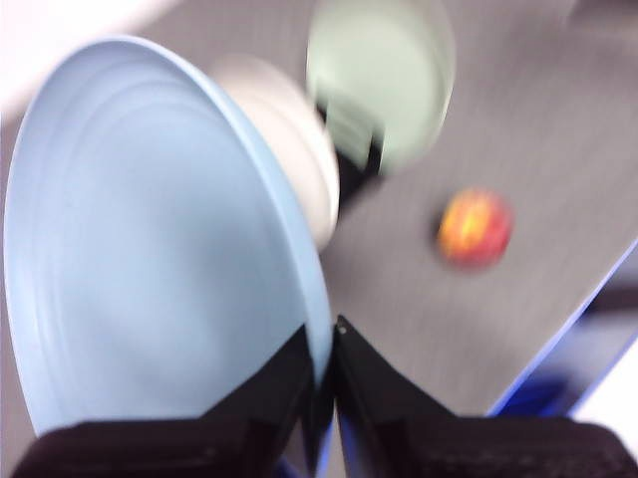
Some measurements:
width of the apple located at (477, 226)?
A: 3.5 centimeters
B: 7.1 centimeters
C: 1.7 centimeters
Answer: B
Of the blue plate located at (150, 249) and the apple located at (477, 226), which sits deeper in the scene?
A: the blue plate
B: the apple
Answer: B
